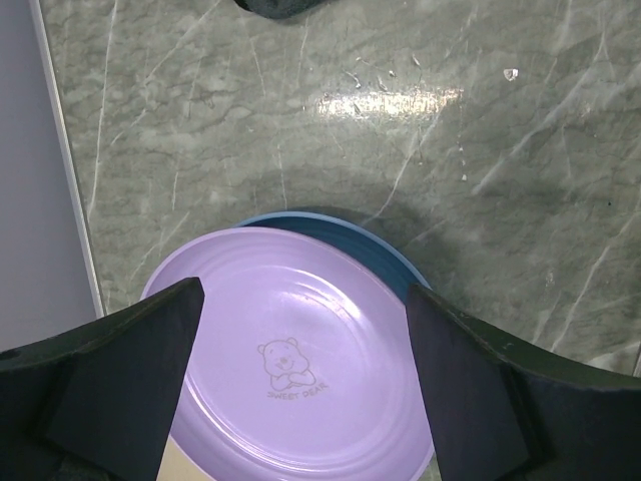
Operator: How far is the surface at (126, 17) from where the picture was taken, in centimetres? Digits only.
Robot: 27.2
Operator: How much distance separates the camera from the surface at (322, 409), in centimetres? Digits only.
Robot: 25.9
Operator: Report the depth value at the surface at (456, 52). (in centimetres) Digits only.
Robot: 21.5
Operator: Which is closest to the camera between the surface at (49, 103) and the surface at (329, 97)?
Robot: surface at (329, 97)
Operator: I'm wondering how far the surface at (322, 409) is from the surface at (403, 23). (in centimetres) Digits only.
Robot: 24.1
Operator: i need the depth for the surface at (403, 23)
(in centimetres) Digits only.
Robot: 21.9
